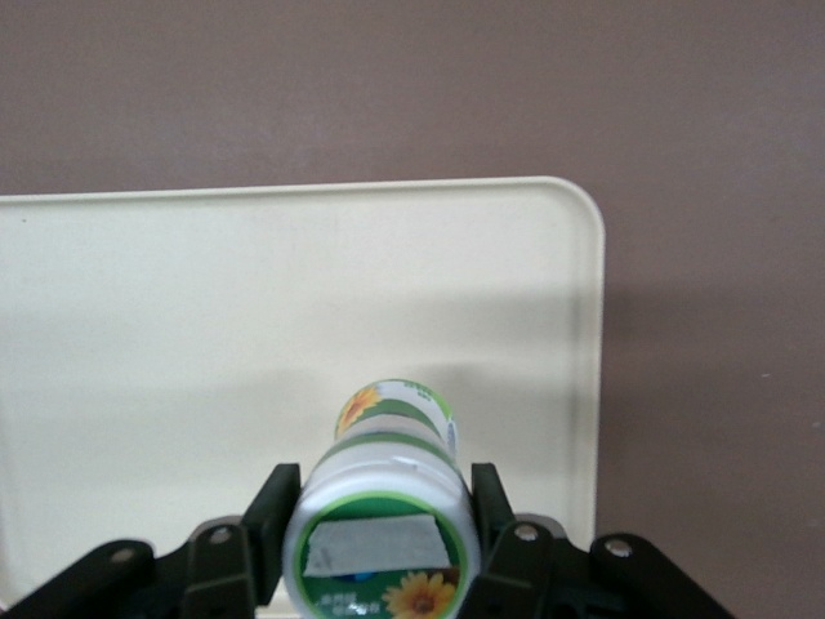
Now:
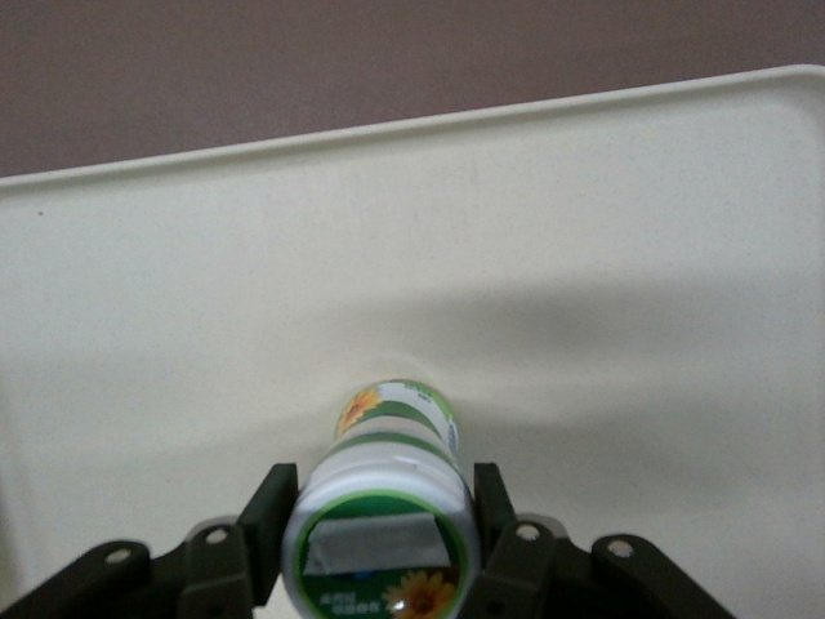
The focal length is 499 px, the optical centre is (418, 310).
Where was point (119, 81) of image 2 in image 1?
[88, 133]
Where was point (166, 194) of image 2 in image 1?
[118, 216]
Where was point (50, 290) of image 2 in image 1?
[28, 277]
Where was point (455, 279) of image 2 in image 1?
[319, 295]
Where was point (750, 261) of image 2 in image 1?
[522, 301]
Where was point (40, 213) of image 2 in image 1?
[24, 221]
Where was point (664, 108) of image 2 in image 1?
[468, 192]
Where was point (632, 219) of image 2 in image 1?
[442, 265]
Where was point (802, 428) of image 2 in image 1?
[551, 418]
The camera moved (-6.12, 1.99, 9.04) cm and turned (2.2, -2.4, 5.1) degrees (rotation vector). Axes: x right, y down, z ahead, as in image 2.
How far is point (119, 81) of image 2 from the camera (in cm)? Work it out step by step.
In image 1: (88, 133)
Lens distortion: small
With the camera's turn undone = (88, 133) rotated by (-2.2, 2.4, -5.1) degrees = (108, 186)
Parallax in y = 186 - 81 = 105 px
Pixels from centre = 186 - 310 = -124 px
Depth = (focal length * move down - pixels from centre * move ahead) / parallax = (499 * 1.99 - (-124) * 9.04) / 105 = (993.01 - (-1120.96)) / 105 = 2113.97 / 105 = 20.1 cm
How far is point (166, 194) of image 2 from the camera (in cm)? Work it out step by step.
In image 1: (118, 216)
Lens distortion: small
With the camera's turn undone = (118, 216) rotated by (-2.2, 2.4, -5.1) degrees = (141, 263)
Parallax in y = 263 - 194 = 69 px
Pixels from centre = 263 - 310 = -47 px
Depth = (focal length * move down - pixels from centre * move ahead) / parallax = (499 * 1.99 - (-47) * 9.04) / 69 = (993.01 - (-424.88)) / 69 = 1417.89 / 69 = 20.5 cm
